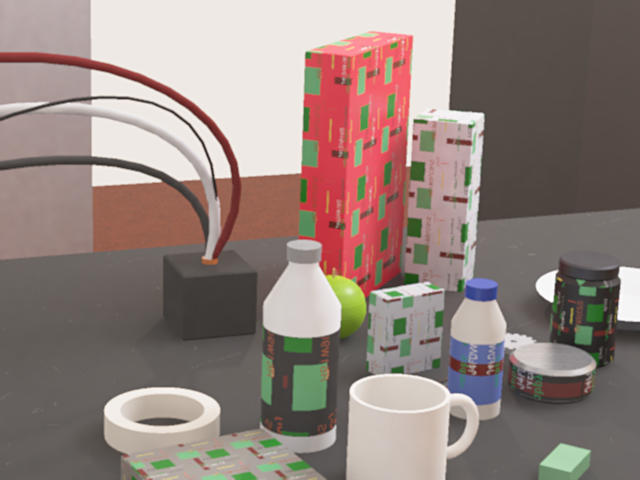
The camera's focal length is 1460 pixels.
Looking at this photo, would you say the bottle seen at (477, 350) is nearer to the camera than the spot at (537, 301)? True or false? true
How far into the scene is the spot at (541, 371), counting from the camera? about 141 centimetres
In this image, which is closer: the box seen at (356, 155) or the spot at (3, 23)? the box seen at (356, 155)
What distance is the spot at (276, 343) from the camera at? about 127 centimetres
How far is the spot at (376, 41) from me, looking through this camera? about 167 centimetres
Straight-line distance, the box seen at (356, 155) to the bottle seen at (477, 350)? about 34 centimetres
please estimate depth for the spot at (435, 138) about 171 centimetres
